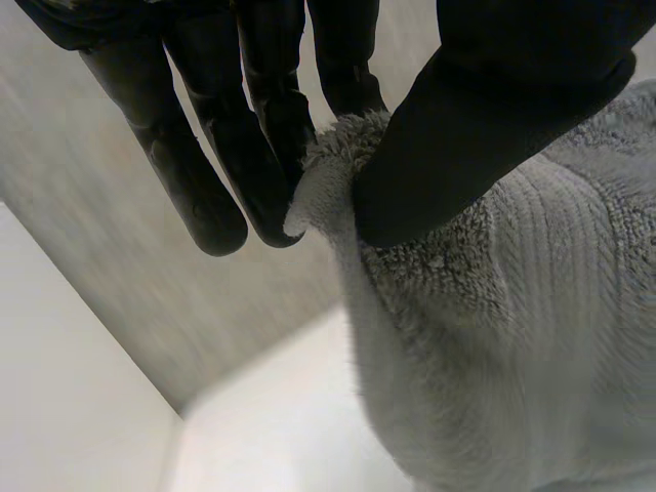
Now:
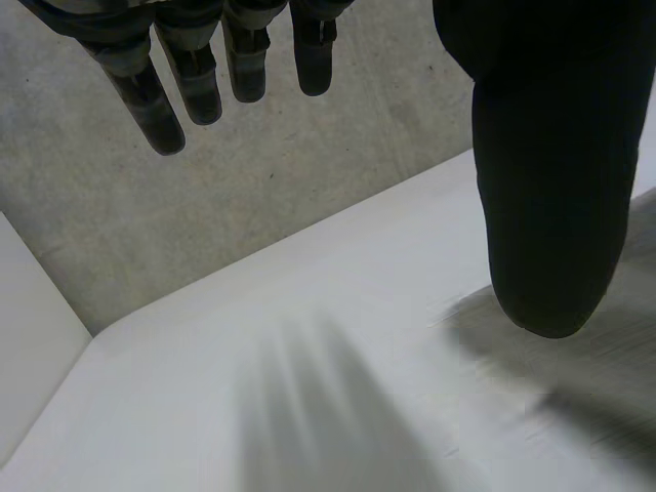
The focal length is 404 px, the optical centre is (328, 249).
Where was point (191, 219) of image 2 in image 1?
[253, 305]
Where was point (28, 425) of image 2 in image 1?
out of view
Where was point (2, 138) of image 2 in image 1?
[97, 259]
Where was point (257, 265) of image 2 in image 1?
[317, 343]
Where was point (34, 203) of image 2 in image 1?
[123, 308]
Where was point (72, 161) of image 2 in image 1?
[152, 269]
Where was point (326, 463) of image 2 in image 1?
out of view
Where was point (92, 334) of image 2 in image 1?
[176, 410]
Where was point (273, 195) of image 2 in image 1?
[321, 275]
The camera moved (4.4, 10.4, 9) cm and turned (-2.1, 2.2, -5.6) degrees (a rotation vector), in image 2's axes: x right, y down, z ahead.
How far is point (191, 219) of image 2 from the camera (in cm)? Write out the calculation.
Match in image 1: (253, 305)
Lens distortion: small
Without the rotation = (253, 305) rotated by (2.1, -2.2, 5.6) degrees = (233, 282)
Disparity in y = 282 - 219 = 63 px
Pixels from centre = 282 - 249 = 33 px
Depth = (focal length × move down - pixels from centre × move ahead) / disparity = (404 × 10.4 - 33 × 9) / 63 = (4201.6 - 297) / 63 = 3904.6 / 63 = 62.0 cm
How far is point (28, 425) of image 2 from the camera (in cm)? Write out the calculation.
Match in image 1: out of view, so can't triangulate
Depth by eye ≈ 40.8 cm
